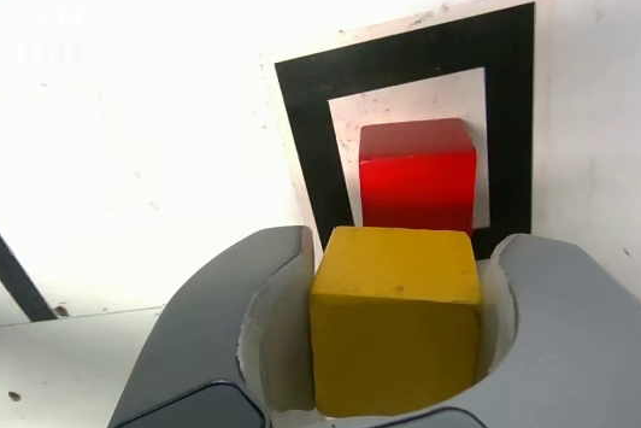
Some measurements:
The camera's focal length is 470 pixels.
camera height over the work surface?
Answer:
The camera is at 19.8 cm.
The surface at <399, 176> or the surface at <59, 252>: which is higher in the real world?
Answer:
The surface at <399, 176> is higher.
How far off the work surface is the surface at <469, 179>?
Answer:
Its height is 4.1 cm.
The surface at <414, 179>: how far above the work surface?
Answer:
It's 4.0 cm up.
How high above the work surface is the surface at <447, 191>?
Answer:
Its height is 4.1 cm.
